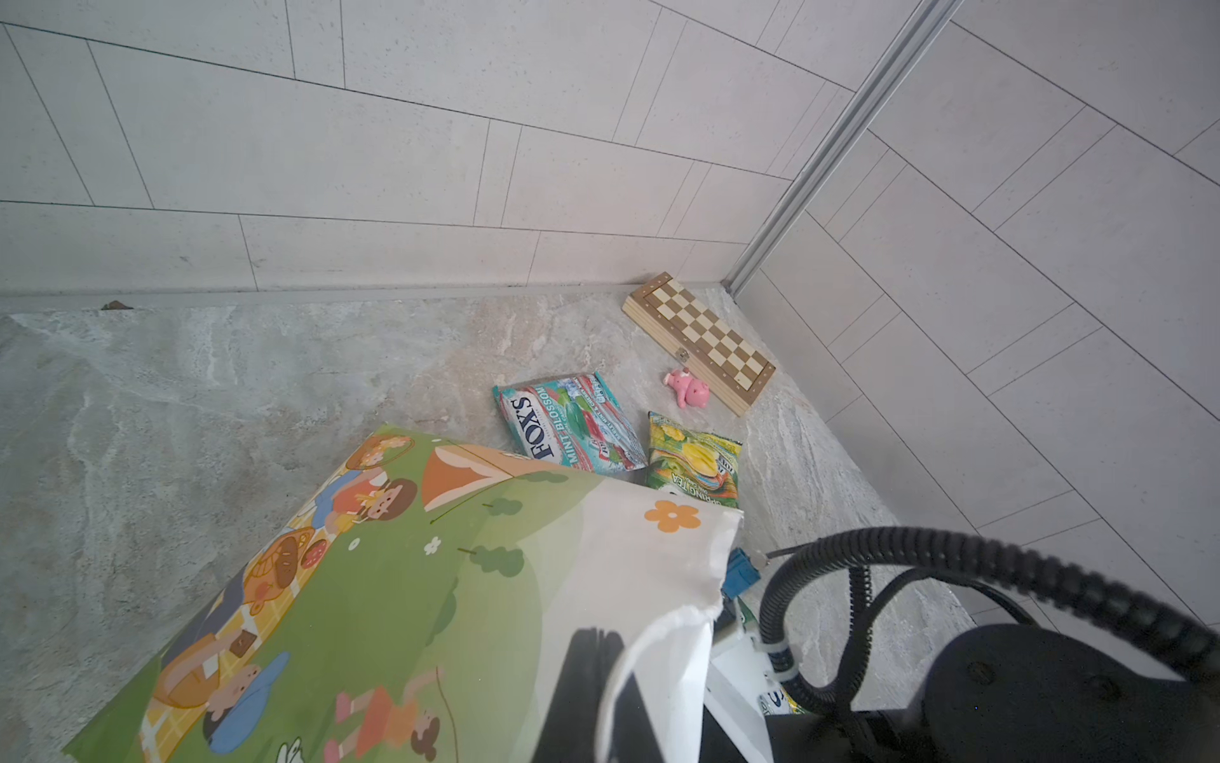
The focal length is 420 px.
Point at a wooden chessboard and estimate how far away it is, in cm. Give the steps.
Pixel: (688, 329)
Opposite edges: (642, 286), (759, 393)
Span in the image = sqrt((759 - 642)**2 + (393 - 286)**2) = 159 px
Real span ~ 24.1 cm
Depth = focal length * real span / span in the image = 420 * 24.1 / 159 = 63.7 cm
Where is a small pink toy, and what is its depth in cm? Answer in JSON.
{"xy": [692, 390], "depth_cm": 61.0}
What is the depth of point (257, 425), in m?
0.382
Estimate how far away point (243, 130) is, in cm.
37.0
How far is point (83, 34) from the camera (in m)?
0.292
